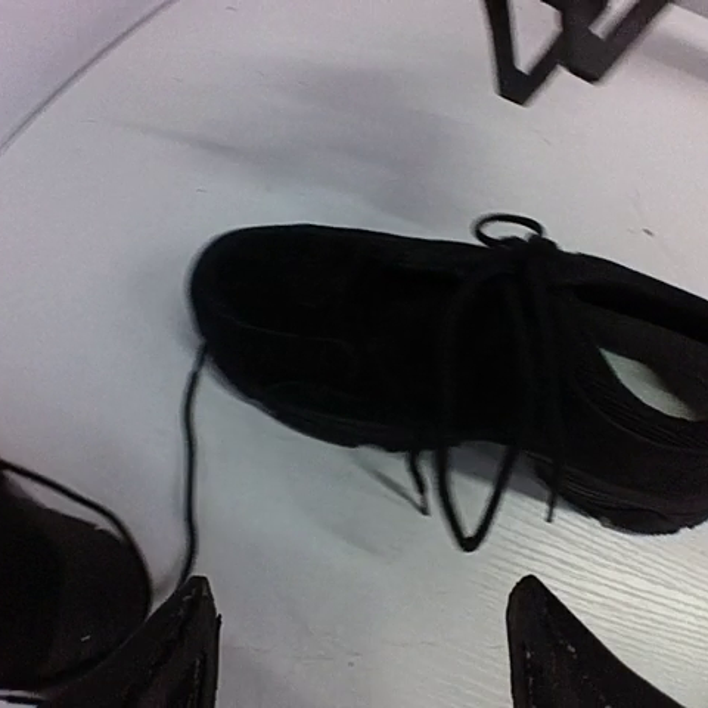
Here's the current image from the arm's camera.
### Relative to the gripper's current aim, how far over and up or down is the dark shoe at pixel (24, 593) in centimetres? Leave out the unit. Positive means right and down.
-12.8, 5.7

### how far do I still have to push forward to be even with the dark shoe at pixel (24, 593)
Answer in centimetres. Leave out the unit.
2.5

